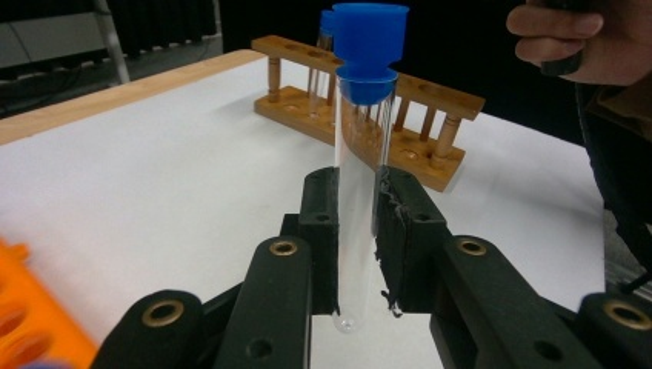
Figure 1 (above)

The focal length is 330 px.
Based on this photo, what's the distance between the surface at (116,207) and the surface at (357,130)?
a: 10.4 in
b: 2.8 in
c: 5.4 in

a

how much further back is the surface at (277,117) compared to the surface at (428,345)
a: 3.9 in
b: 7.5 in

b

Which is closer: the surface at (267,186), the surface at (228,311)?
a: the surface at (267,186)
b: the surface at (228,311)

b

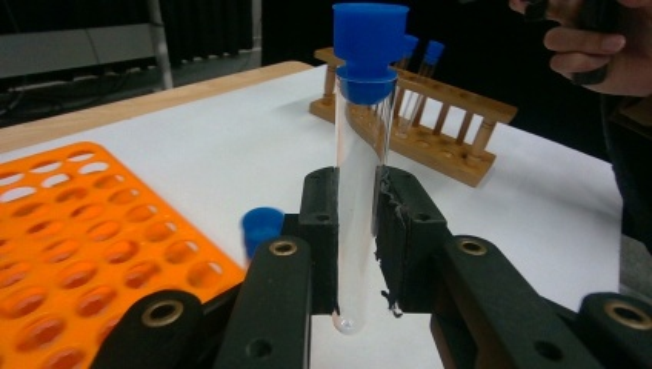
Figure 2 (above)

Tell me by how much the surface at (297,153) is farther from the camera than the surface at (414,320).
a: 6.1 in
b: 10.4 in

a

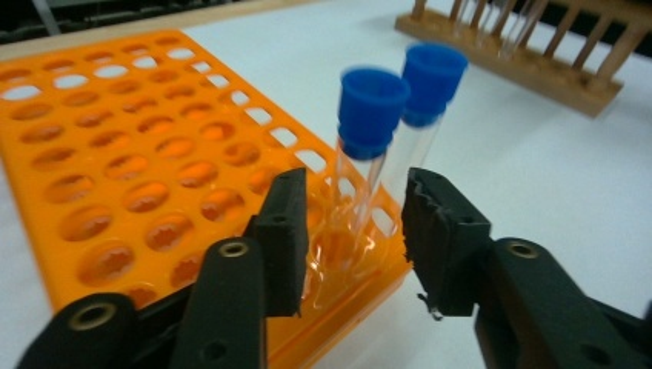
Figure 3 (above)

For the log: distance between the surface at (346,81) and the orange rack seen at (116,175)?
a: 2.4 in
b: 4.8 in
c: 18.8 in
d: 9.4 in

b

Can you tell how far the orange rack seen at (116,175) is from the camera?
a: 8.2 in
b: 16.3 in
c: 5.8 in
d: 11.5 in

c

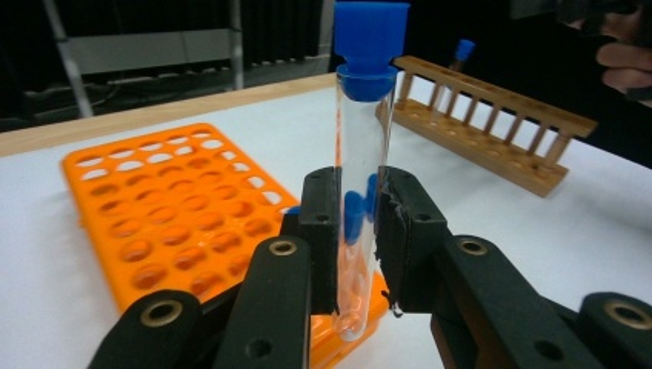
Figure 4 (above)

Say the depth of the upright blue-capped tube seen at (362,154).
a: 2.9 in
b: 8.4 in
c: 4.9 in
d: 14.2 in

a

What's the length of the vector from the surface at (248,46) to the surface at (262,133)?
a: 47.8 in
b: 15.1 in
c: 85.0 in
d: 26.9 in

c

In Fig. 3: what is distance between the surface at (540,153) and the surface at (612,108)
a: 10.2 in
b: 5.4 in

b

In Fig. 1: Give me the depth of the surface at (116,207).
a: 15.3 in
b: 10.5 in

b

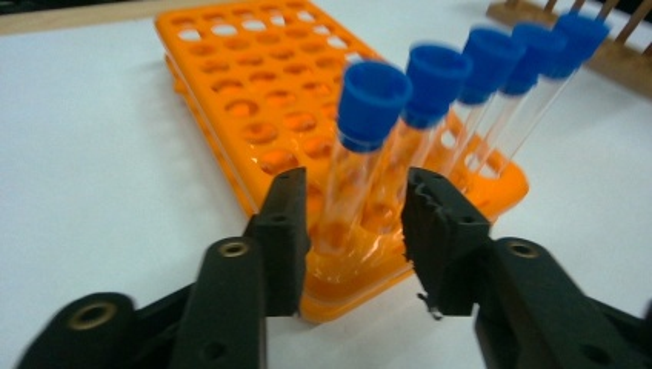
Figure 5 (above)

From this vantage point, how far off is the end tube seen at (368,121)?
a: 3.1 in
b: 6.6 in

a

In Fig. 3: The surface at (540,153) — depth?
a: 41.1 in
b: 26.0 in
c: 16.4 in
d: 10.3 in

d

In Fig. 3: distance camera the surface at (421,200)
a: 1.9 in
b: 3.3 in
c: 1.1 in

b

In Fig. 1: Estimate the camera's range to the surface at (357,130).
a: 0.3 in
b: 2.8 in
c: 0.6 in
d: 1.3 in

b

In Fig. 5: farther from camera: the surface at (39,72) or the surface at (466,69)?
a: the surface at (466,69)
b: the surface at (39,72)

b

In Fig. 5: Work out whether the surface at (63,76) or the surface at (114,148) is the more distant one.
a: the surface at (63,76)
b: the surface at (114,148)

a

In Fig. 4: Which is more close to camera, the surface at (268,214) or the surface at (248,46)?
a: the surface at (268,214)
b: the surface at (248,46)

a

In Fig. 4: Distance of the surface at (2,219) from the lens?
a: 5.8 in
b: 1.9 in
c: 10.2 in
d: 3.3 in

c

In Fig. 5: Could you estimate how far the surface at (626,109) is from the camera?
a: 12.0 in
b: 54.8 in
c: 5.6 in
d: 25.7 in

a

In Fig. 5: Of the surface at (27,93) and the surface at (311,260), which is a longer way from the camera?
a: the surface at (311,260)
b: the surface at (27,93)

b

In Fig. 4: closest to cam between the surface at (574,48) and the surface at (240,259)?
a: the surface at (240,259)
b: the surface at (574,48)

a

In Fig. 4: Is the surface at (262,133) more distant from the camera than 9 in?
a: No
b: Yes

b

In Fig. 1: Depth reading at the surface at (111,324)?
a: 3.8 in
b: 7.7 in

b

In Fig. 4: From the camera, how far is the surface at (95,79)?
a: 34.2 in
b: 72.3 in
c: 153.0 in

b

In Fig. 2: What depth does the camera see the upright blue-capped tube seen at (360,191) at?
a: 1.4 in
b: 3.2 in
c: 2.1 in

b

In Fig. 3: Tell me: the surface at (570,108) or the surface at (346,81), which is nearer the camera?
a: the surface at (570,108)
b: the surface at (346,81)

b

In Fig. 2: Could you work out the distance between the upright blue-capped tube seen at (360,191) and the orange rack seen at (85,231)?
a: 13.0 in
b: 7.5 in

b

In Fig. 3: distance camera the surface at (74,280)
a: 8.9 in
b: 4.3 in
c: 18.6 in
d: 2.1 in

b

